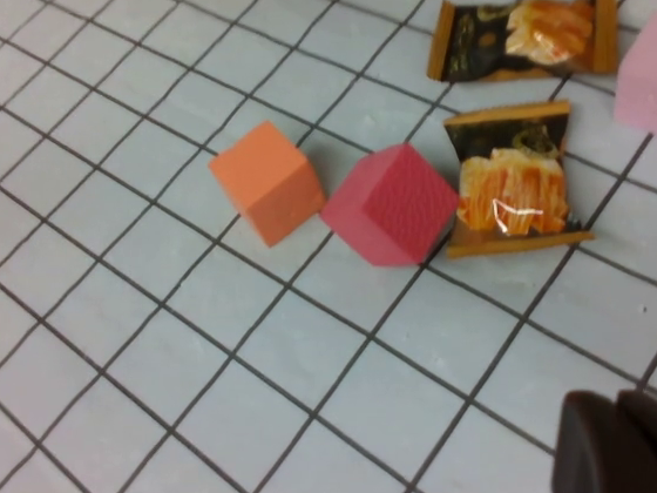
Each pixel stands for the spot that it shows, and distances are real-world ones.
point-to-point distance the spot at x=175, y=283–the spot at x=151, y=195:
56 mm
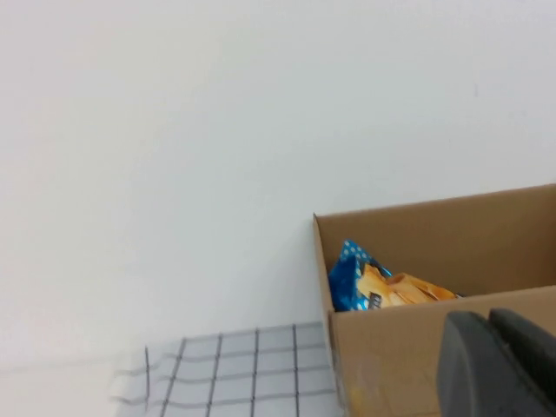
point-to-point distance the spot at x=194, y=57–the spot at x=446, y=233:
353 mm
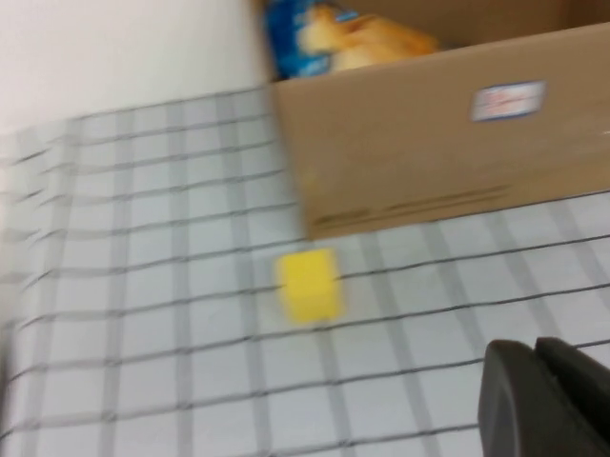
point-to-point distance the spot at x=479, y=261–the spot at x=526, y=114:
111 mm
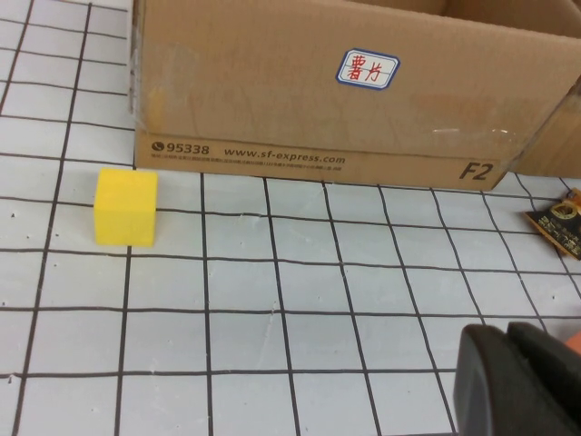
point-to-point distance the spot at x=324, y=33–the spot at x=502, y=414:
291 mm
